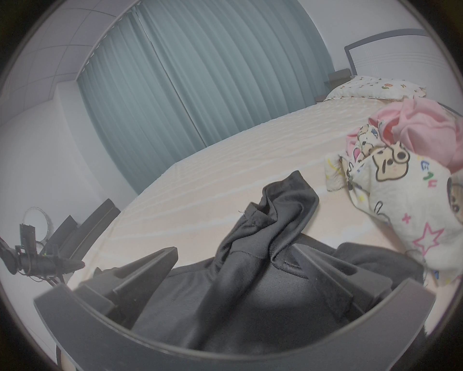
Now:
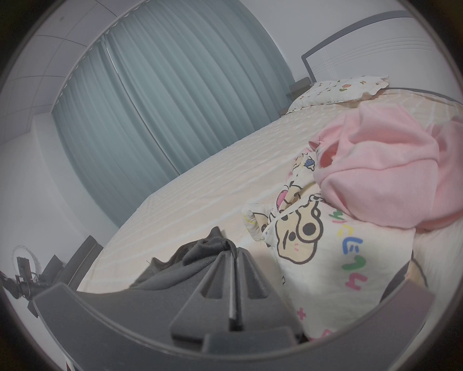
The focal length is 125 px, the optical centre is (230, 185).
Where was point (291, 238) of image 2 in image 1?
[389, 163]
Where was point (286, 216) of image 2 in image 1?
[381, 151]
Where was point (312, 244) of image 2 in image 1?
[405, 164]
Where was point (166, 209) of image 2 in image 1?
[202, 171]
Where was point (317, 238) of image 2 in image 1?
[408, 160]
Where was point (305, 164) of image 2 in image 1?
[372, 132]
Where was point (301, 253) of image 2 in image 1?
[399, 171]
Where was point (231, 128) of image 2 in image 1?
[266, 107]
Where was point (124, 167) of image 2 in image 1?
[150, 135]
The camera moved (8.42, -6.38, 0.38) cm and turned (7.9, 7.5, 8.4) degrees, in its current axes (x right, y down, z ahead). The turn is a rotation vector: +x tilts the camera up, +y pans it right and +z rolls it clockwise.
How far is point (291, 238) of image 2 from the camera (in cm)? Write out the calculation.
In image 1: (389, 163)
Lens distortion: too large to triangulate
Depth ≈ 7.5 cm
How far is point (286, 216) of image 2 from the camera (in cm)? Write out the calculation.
In image 1: (381, 151)
Lens distortion: too large to triangulate
Depth ≈ 8.8 cm
